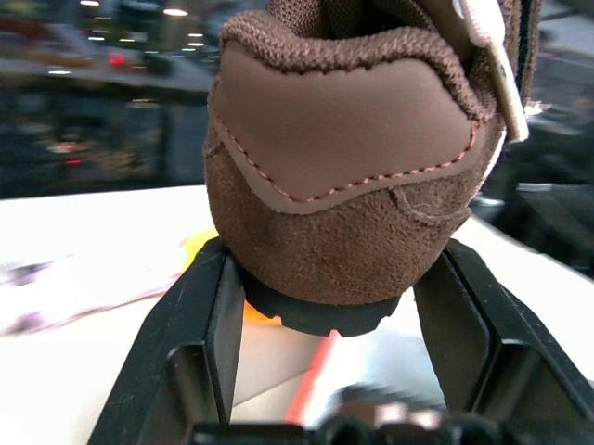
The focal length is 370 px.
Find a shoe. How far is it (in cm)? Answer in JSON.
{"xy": [355, 138], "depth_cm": 5.9}
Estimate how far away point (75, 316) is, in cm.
33.7
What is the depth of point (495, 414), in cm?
6.6
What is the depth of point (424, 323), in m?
0.089
